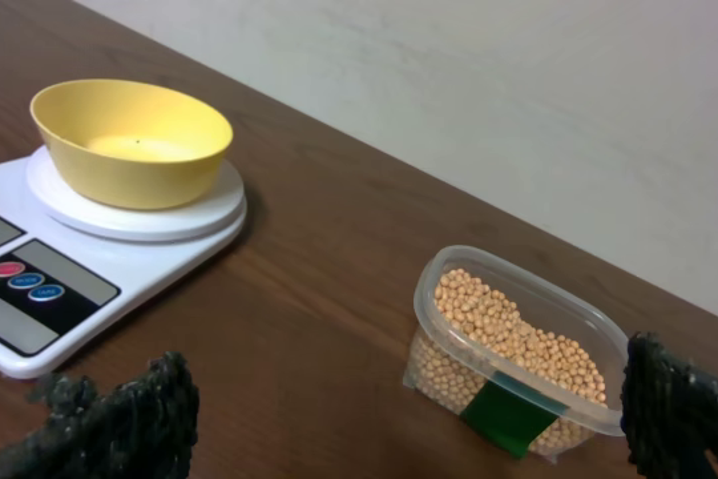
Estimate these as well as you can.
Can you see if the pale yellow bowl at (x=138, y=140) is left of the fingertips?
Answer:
Yes
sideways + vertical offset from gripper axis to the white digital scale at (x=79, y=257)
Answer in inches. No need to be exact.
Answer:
left by 8, then down by 2
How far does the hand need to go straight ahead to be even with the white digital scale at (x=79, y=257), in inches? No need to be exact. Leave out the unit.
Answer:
6
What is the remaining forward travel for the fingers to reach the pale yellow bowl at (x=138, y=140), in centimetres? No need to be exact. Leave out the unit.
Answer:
27
